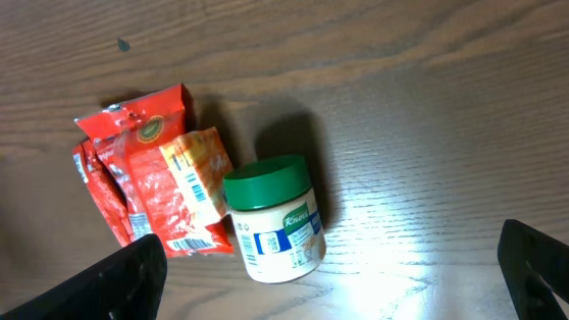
### Align with the green-lidded jar at <268, 187>: left or right?
Options: left | right
left

### remaining gripper advance to the green-lidded jar at <268, 187>?
Options: 12.4 cm | 55.0 cm | 26.1 cm | 115.8 cm
12.4 cm

